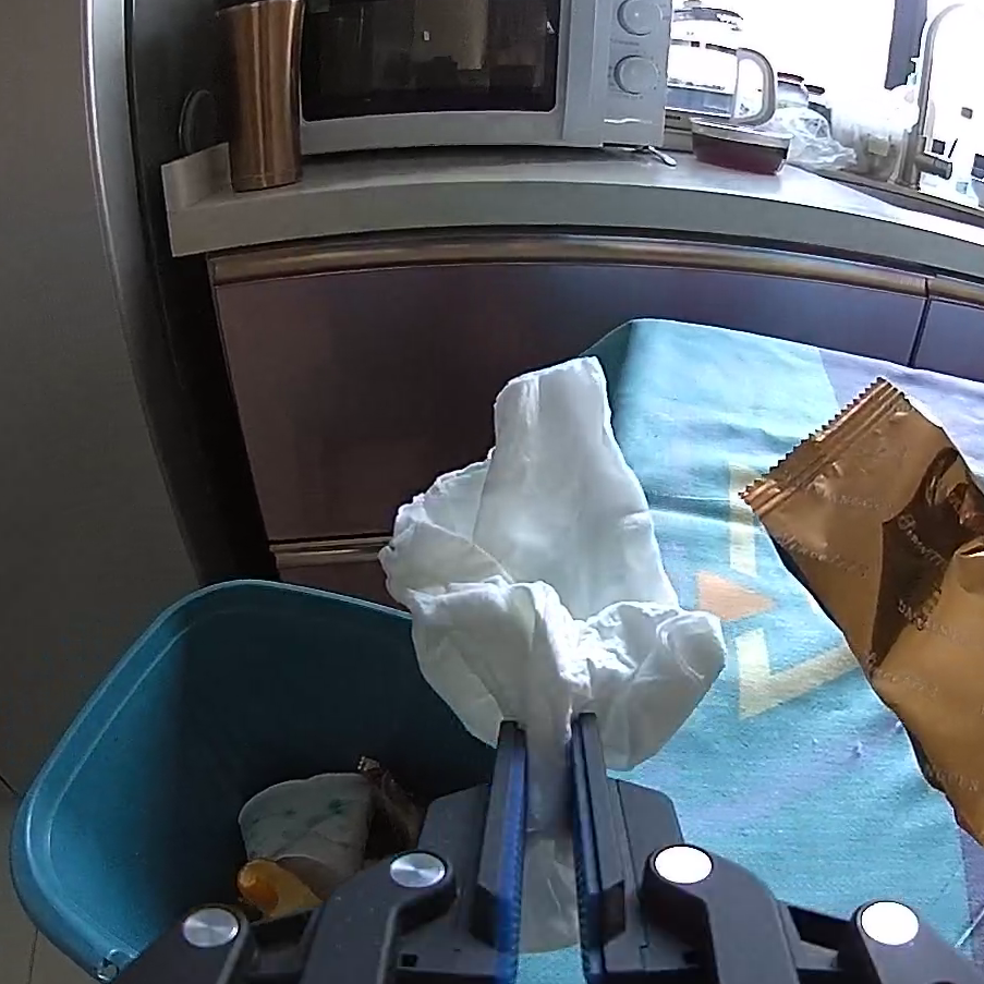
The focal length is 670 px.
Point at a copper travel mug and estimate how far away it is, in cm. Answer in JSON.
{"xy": [268, 132], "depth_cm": 47.1}
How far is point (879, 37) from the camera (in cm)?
91.7
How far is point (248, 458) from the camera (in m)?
0.66
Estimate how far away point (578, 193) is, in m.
0.51
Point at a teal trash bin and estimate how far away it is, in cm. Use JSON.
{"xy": [251, 688], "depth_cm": 33.3}
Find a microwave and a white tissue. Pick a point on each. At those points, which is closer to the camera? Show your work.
Microwave: at (426, 44), depth ≈ 54.0 cm
White tissue: at (547, 623), depth ≈ 12.3 cm
Comparison: 12.3 < 54.0
Answer: white tissue
